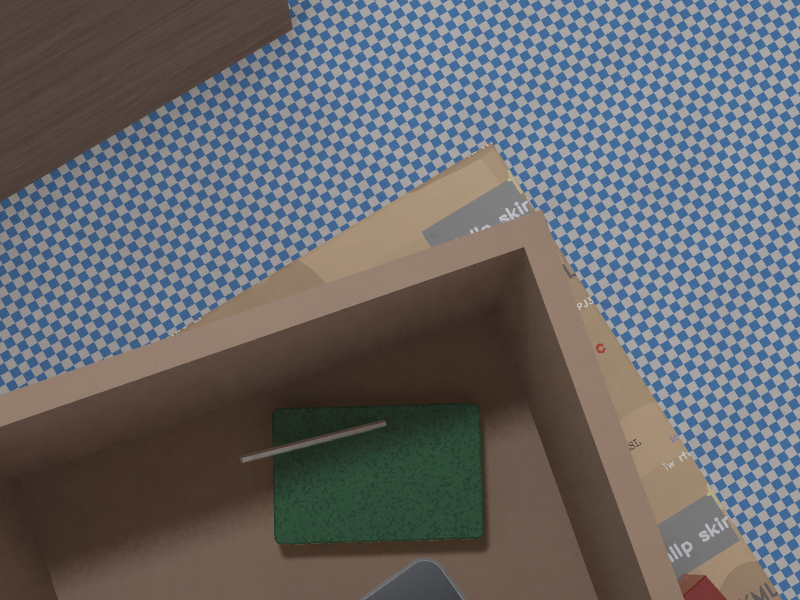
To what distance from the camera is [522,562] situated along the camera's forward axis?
984mm

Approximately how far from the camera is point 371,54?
5.615ft

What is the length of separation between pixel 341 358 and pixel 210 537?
4.86 inches

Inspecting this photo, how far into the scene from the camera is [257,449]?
992mm

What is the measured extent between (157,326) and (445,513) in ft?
2.493

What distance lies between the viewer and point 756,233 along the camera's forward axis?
1689 millimetres

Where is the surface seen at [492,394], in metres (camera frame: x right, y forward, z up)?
(0.051, 0.997, -0.052)

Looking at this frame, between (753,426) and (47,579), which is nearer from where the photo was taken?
(47,579)

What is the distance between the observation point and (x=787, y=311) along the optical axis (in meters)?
1.679

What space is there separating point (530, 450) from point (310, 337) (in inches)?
7.96

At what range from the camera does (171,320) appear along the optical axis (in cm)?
167.5

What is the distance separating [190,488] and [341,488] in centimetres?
8.7

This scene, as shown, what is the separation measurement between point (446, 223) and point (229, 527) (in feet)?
0.673

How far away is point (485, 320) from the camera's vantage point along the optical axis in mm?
1003

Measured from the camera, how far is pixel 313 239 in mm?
1686

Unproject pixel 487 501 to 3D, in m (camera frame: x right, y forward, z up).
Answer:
(0.047, 0.989, -0.109)

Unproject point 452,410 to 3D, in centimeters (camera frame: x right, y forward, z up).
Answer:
(2.8, 96.9, -5.9)

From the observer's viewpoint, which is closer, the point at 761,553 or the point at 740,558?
the point at 740,558

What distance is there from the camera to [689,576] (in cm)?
95.6

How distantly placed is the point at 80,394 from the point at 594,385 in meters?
0.219
